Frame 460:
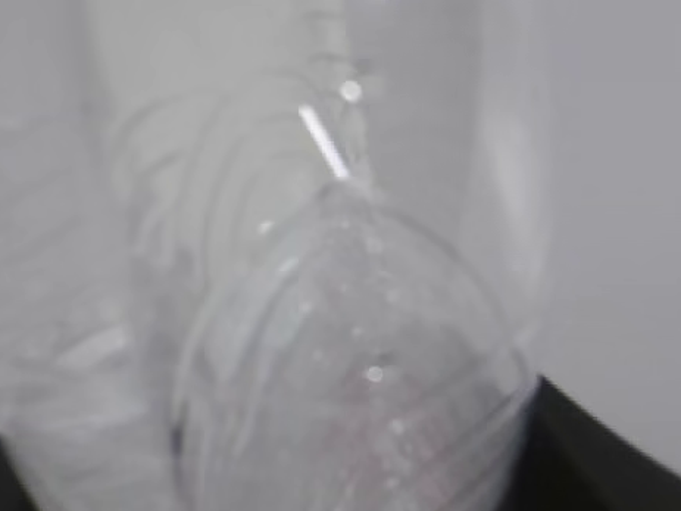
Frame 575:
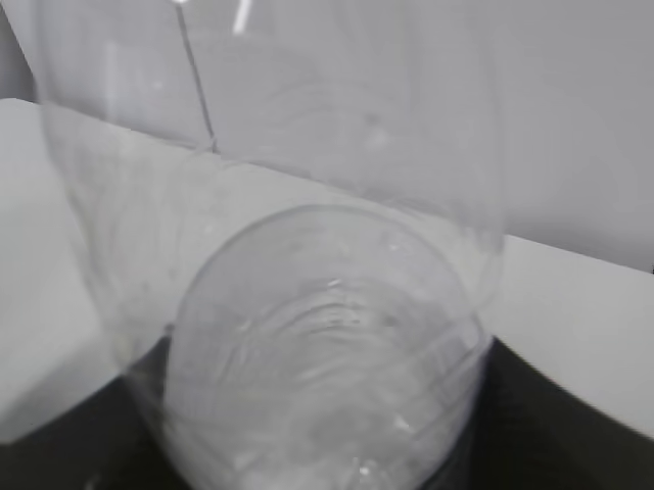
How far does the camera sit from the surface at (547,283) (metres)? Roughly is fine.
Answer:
0.34
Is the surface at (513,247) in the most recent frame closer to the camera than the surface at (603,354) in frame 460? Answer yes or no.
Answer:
No
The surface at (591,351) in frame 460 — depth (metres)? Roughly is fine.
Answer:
0.30
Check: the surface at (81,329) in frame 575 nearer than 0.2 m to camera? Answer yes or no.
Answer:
No
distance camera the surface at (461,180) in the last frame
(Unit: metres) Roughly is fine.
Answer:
0.39
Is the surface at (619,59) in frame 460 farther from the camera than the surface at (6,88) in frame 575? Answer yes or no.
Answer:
No
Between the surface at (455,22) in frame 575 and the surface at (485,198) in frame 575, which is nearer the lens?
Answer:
surface at (455,22) in frame 575
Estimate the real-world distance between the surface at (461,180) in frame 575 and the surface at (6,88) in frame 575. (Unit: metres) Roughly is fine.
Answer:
0.73
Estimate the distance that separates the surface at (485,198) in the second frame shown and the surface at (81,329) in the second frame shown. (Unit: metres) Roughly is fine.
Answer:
0.31
